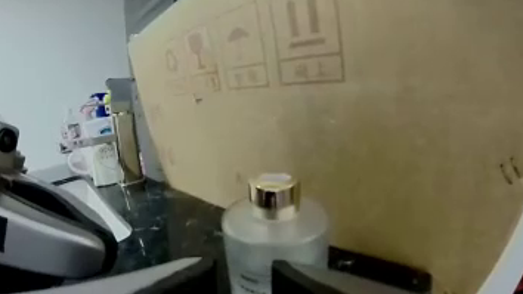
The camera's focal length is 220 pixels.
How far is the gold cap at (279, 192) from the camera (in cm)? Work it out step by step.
True size ≈ 2.8 cm
Endpoints: (250, 192), (299, 192)
Apparent size = 299 - 250 = 49 px
Depth = focal length · true size / apparent size = 220 · 2.8 / 49 = 12.6 cm
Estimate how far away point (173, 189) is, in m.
0.40
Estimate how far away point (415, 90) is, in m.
0.11
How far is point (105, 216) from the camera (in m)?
0.31
